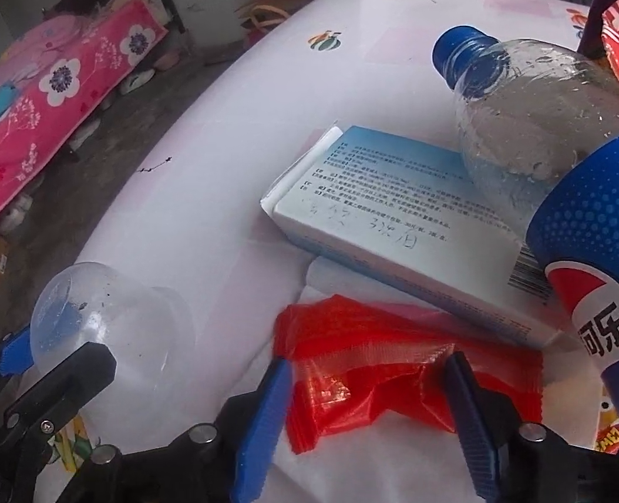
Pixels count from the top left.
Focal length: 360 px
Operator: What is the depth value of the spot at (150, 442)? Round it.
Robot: 0.15 m.
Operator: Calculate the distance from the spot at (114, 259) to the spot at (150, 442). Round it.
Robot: 0.13 m.
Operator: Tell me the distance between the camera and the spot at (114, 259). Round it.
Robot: 0.22 m.
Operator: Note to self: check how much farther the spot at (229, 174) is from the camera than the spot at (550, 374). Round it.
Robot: 0.12 m.
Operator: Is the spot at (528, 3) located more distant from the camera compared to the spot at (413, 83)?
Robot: Yes.
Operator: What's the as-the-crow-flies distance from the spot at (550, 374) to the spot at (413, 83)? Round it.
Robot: 0.23 m.
